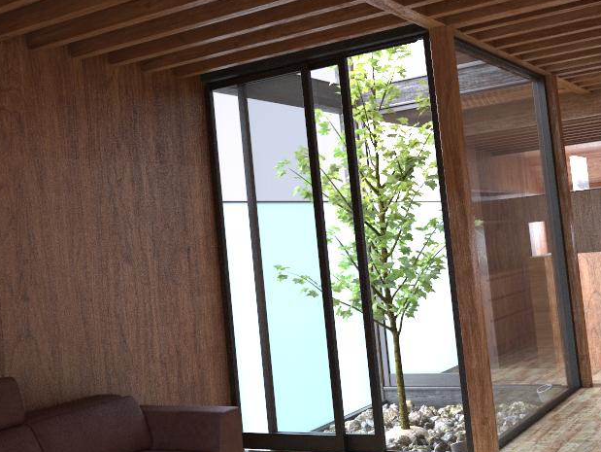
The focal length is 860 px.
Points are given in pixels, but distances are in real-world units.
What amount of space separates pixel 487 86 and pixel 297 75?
3.93ft

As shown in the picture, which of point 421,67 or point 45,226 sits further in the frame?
point 421,67

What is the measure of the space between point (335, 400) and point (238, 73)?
2.04 meters

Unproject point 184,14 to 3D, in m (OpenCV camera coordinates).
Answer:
(-0.55, -1.01, 4.09)

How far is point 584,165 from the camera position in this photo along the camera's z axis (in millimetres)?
9541

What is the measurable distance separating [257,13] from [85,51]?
3.09 ft

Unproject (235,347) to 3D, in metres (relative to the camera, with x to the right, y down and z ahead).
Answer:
(-0.40, 0.75, 5.36)

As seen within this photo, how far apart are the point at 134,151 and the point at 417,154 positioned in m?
2.29

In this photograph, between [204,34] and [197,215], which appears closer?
[204,34]

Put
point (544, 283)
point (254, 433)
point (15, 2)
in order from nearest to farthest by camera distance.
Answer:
point (15, 2) → point (254, 433) → point (544, 283)

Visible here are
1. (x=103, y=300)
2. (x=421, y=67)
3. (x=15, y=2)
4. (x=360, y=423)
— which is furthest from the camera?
(x=421, y=67)

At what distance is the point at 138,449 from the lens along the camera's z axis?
409cm

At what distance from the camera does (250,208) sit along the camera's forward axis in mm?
5275

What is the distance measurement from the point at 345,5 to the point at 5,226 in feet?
6.20

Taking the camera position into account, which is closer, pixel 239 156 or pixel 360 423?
pixel 360 423

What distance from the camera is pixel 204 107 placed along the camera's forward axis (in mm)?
5415

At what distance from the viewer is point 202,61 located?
509 cm

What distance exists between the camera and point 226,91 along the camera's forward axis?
211 inches

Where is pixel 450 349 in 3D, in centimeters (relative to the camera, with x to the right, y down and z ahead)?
(118, 97, 684)

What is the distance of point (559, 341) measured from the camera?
6.04 m

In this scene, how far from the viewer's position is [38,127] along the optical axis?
4245 millimetres

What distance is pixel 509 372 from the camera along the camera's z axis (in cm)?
507

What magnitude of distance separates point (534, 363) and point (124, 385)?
2577mm
